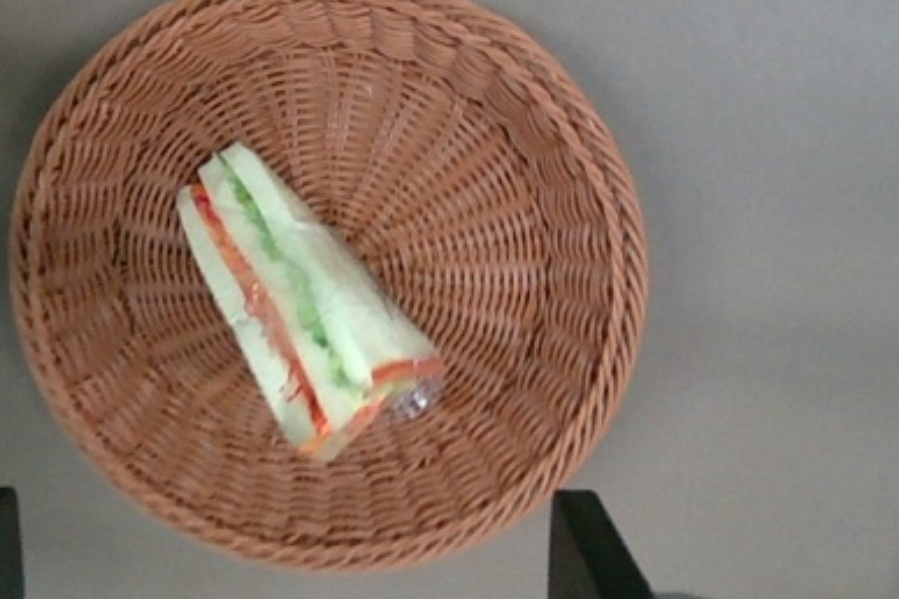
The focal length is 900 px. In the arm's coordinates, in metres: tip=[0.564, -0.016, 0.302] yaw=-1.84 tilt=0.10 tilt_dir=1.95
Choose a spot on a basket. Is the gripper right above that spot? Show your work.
Basket: at (433, 133)
Going straight down, the gripper lands at: (375, 193)
Offset right in the picture ≈ 0.027 m
Offset up in the picture ≈ 0.029 m
Picture right, in the arm's axes = (cos(yaw), sin(yaw)) = (cos(-1.84), sin(-1.84)) = (-0.266, -0.964)
Picture up, in the arm's axes = (-sin(yaw), cos(yaw)) = (0.964, -0.266)
Move = offset right × picture right + offset up × picture up = 0.027 × (-0.266, -0.964) + 0.029 × (0.964, -0.266) = (0.021, -0.034) m
New position = tip + move = (0.564, -0.016) + (0.021, -0.034) = (0.585, -0.050) m
Length of the move = √(0.021² + (-0.034)²) = 0.040 m
Lined up (within 0.02 m)? 0.040 ≥ 0.02, so no
